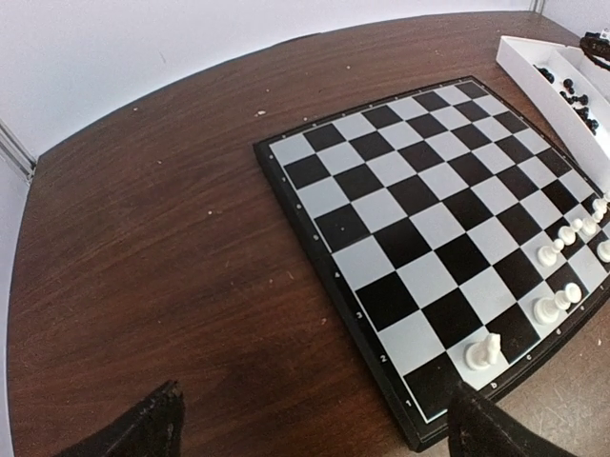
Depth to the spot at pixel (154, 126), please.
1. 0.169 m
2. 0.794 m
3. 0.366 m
3
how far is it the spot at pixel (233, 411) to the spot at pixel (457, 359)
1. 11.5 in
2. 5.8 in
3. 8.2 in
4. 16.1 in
2
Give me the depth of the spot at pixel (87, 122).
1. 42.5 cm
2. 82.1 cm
1
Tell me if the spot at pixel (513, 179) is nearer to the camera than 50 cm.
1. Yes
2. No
1
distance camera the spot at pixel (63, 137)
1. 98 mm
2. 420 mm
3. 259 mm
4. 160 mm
2
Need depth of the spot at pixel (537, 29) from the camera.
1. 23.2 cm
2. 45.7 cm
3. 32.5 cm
2
